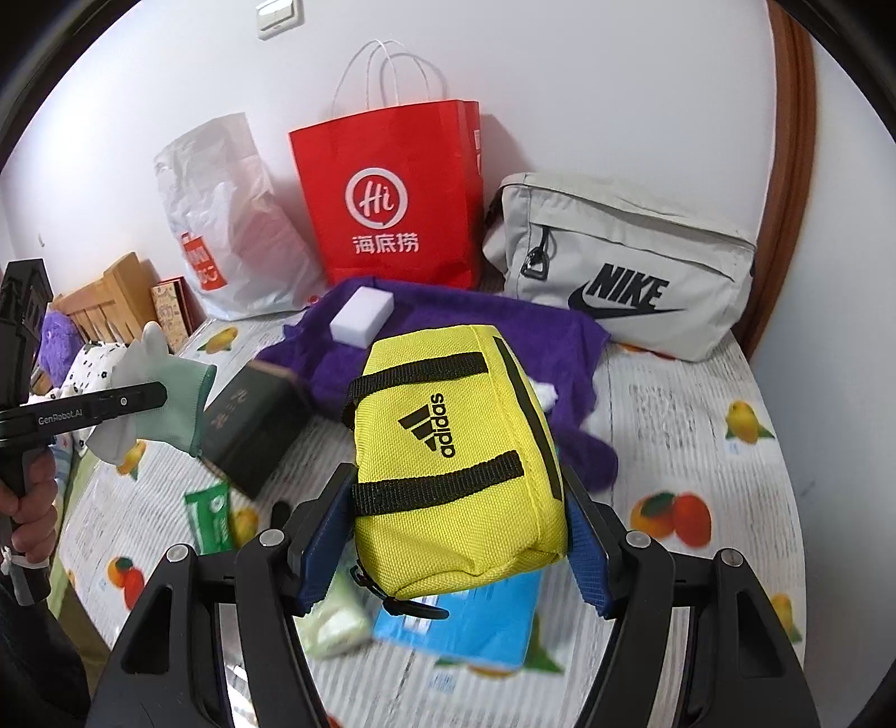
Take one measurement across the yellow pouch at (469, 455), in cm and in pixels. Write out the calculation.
Physical span ≈ 6.3 cm
Endpoints: (358, 474), (552, 442)
Span in the image = √((552 − 358)² + (474 − 442)²) = 197 px
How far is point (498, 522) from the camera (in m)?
0.09
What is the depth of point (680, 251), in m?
0.31
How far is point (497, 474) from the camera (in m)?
0.10
